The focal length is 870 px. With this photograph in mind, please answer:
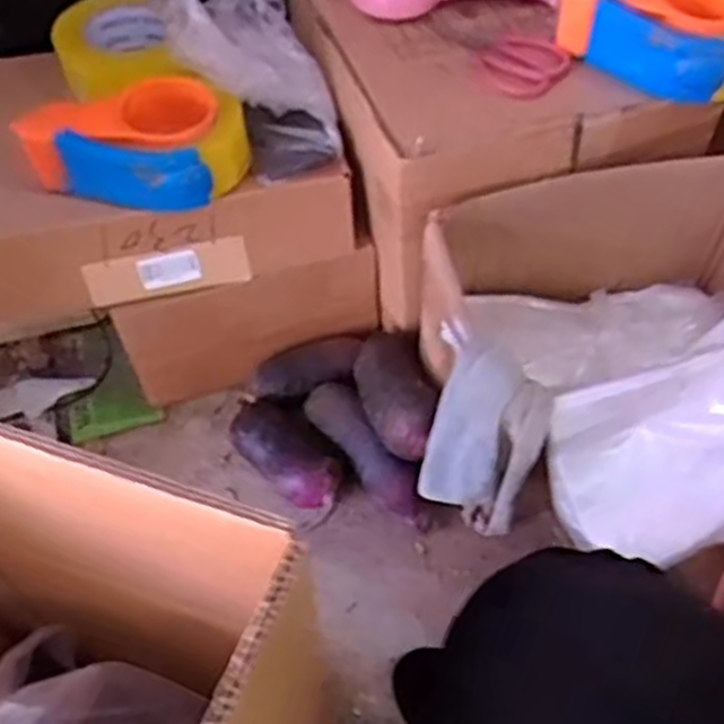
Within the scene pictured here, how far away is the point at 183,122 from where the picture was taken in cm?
76.7

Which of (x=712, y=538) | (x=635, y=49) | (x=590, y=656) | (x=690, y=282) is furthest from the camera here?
(x=690, y=282)

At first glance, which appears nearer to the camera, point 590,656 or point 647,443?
point 590,656

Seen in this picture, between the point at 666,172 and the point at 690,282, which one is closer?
the point at 666,172

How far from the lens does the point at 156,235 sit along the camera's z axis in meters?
0.766

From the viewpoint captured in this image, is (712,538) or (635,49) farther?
(635,49)

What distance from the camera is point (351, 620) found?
2.528ft

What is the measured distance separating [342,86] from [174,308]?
0.245 m

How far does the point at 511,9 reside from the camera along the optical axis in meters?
0.789

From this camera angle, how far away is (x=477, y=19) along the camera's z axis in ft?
2.610

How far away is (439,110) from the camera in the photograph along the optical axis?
715 mm

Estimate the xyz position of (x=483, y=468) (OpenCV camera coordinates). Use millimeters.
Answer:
(92, 80, 648)

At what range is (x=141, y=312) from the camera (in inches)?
31.61

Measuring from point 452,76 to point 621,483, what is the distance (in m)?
0.372

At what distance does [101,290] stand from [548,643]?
21.19 inches

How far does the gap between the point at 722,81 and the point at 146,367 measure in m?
0.563

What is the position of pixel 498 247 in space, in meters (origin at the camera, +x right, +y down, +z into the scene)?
(0.121, -0.100, 0.771)

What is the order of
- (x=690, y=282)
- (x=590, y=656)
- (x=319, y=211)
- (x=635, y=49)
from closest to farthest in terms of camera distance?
(x=590, y=656) → (x=635, y=49) → (x=319, y=211) → (x=690, y=282)

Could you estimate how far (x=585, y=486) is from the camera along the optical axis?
62.3cm

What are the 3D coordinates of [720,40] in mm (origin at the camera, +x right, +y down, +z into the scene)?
(277, -248, 673)

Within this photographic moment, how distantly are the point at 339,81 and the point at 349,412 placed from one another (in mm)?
288

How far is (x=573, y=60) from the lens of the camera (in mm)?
736

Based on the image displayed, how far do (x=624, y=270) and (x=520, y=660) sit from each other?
54.3 cm
